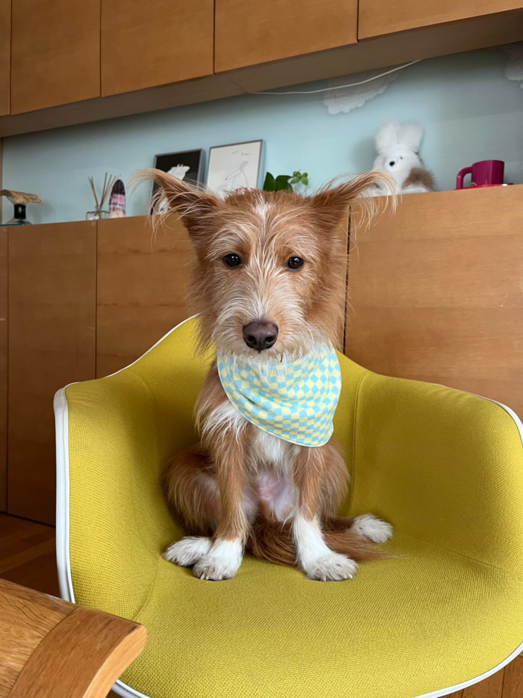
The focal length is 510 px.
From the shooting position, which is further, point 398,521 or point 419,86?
point 419,86

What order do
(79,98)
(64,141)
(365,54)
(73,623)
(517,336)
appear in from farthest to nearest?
(64,141) → (79,98) → (365,54) → (517,336) → (73,623)

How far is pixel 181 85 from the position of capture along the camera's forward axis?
2.39m

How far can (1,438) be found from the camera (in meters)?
2.89

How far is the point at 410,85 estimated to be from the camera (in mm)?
2291

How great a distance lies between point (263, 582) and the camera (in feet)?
3.57

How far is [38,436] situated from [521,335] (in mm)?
2384

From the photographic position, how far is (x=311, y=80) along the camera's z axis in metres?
2.35

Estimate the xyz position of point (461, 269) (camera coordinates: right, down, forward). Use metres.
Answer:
(0.69, -0.28, 1.76)

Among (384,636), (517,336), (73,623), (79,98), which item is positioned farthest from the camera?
(79,98)

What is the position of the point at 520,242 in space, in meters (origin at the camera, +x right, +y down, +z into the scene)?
(0.85, -0.35, 1.66)

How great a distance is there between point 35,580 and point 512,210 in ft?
7.50

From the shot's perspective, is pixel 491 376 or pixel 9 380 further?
pixel 9 380

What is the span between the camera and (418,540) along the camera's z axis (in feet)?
4.20

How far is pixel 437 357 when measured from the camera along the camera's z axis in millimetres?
1825

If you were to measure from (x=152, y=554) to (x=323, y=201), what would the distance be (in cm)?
92

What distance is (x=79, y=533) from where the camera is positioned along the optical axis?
963 millimetres

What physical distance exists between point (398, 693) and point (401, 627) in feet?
0.36

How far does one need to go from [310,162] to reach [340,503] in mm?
1743

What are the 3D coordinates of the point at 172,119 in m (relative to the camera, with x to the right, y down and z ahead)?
(-0.51, -1.30, 2.89)

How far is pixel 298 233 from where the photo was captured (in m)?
1.13

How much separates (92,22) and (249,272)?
7.25 feet
